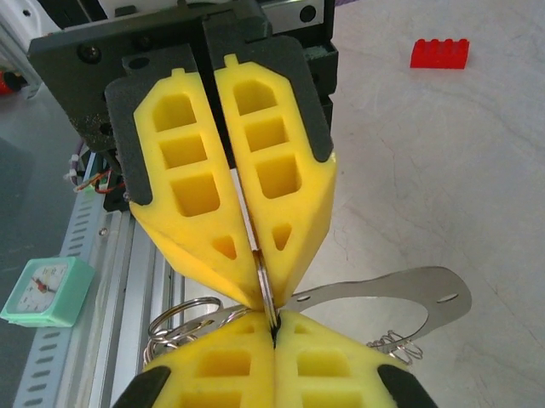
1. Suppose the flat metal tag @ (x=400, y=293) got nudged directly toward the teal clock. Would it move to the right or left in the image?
left
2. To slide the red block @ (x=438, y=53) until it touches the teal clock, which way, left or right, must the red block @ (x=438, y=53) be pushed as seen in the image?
left
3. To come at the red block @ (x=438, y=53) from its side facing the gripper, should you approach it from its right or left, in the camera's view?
left
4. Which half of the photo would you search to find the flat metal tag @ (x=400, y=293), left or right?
right
